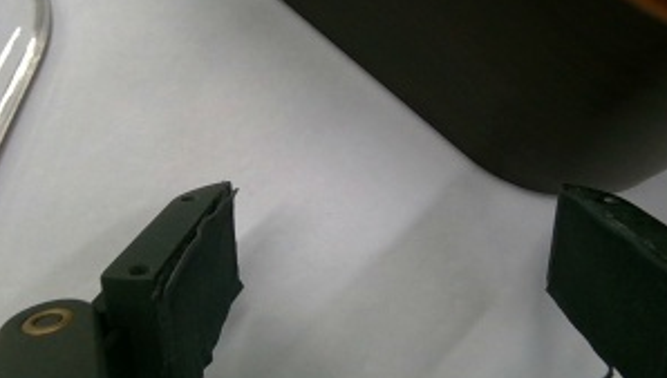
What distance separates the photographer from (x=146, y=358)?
0.218ft

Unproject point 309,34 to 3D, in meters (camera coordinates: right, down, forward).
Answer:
(-0.007, -0.044, 0.139)

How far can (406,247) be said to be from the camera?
120 millimetres

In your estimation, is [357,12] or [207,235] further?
[357,12]

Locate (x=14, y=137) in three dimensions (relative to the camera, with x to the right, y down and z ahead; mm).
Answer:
(-79, -13, 122)

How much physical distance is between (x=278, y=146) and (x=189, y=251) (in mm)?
57

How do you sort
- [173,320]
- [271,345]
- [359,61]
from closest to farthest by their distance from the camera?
[173,320]
[271,345]
[359,61]

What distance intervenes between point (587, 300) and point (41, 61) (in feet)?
0.461

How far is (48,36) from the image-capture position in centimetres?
13.2

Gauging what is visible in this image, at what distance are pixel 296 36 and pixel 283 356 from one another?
8.6 cm

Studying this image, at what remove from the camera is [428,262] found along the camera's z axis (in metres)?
0.119

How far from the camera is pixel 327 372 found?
0.358 feet

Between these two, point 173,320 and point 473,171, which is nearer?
point 173,320

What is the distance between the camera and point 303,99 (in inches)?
5.20

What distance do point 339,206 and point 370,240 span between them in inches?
0.45

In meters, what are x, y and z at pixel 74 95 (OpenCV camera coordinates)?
(-0.067, -0.024, 0.127)

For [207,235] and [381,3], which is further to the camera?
[381,3]

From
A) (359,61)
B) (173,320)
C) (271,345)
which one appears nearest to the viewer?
(173,320)

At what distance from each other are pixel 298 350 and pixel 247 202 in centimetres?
3.7

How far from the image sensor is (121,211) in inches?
4.65

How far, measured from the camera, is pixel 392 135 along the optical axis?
0.428 feet

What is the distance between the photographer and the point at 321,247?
11.9 cm
